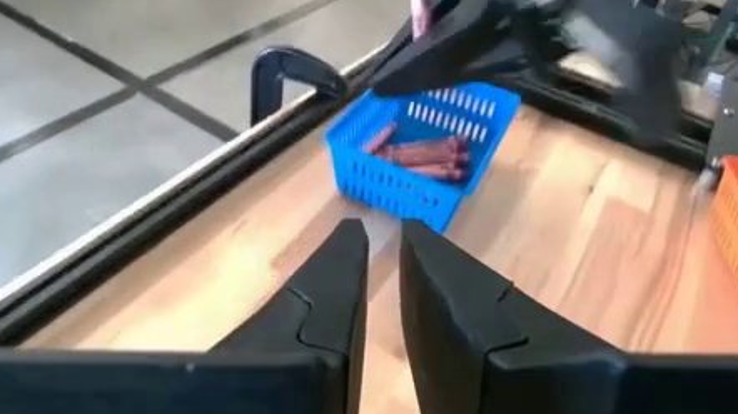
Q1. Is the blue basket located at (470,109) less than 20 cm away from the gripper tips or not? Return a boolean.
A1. False

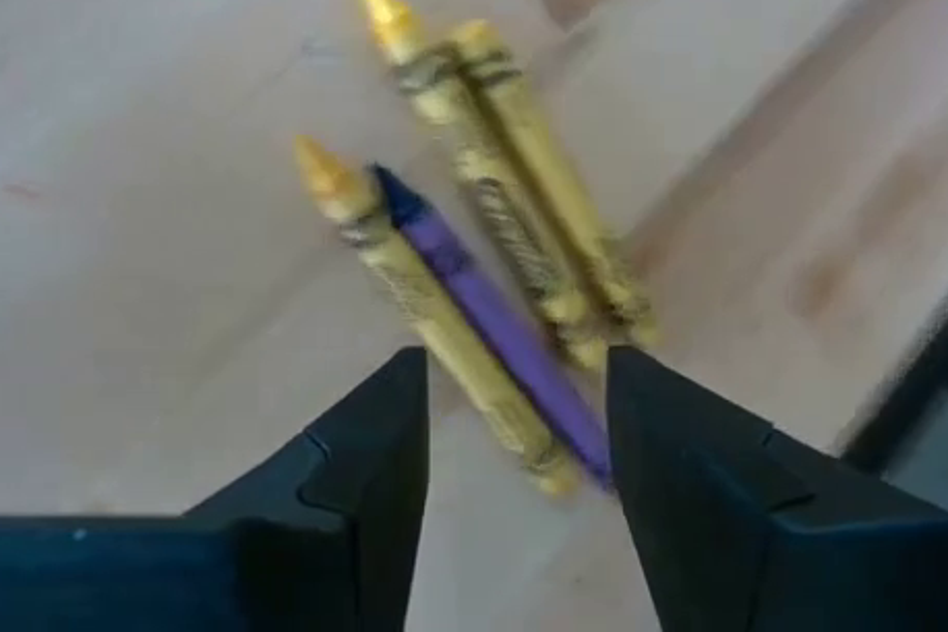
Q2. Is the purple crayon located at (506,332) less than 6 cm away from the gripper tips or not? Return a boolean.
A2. True

